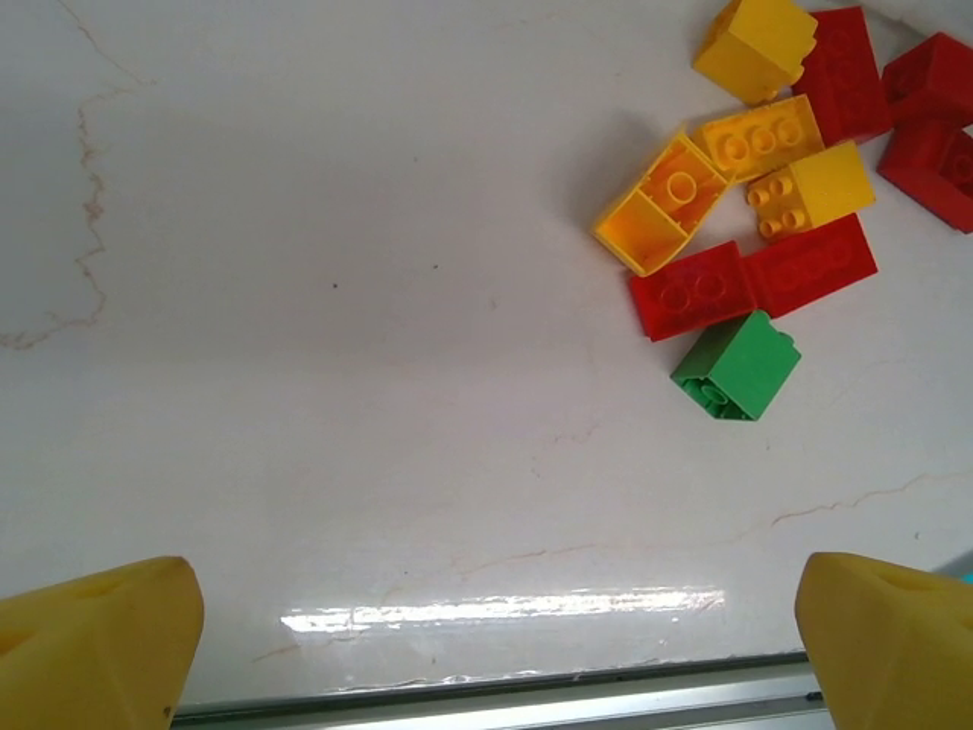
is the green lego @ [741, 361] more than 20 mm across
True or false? True
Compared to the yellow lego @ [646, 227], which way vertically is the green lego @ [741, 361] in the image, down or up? Down
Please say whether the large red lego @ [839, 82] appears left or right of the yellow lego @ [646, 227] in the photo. Right
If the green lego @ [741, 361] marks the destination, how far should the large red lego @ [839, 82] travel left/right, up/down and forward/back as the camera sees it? 62 mm left, 136 mm down, 31 mm back
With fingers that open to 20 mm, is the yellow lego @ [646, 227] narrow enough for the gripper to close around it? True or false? False
